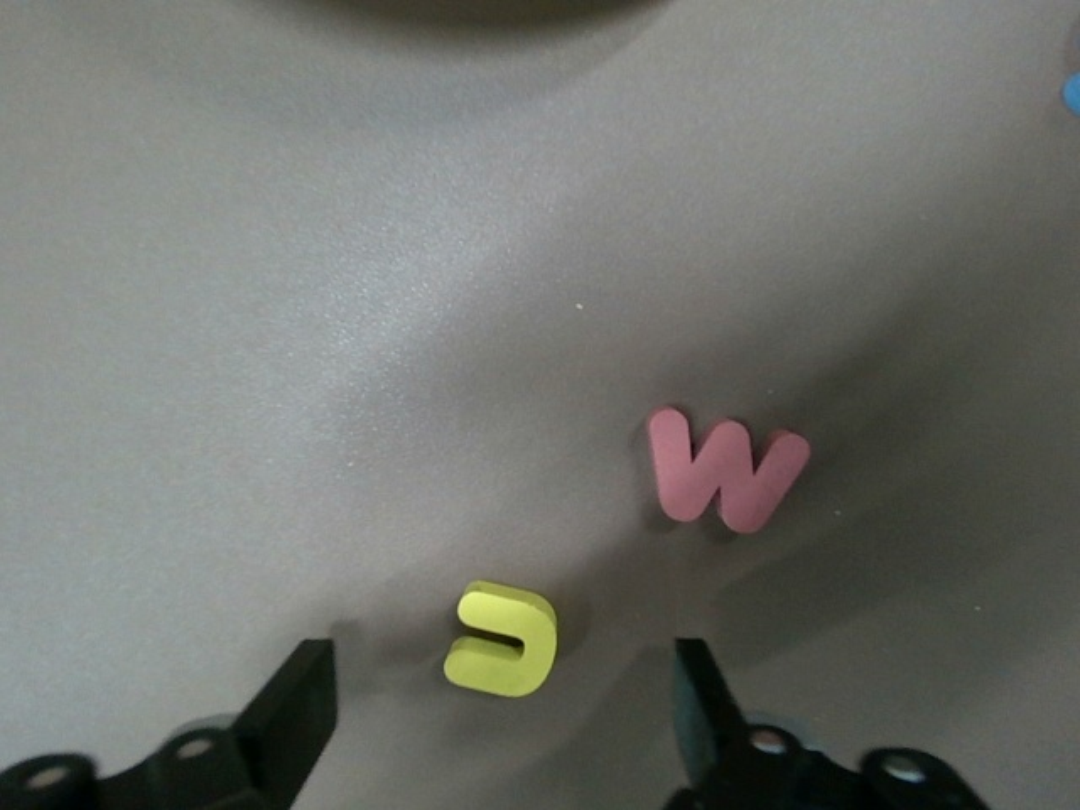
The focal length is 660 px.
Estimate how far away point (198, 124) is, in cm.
14.4
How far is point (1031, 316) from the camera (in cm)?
14.6
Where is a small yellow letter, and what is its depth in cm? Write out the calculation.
Location: (481, 665)
Endpoints: (492, 692), (515, 590)
Apparent size = √((515 − 492)² + (692 − 590)²) = 105 px
True size ≈ 2.5 cm
Distance from the camera = focal length × true size / apparent size = 660 × 2.5 / 105 = 15.7 cm
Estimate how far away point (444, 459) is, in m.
0.152
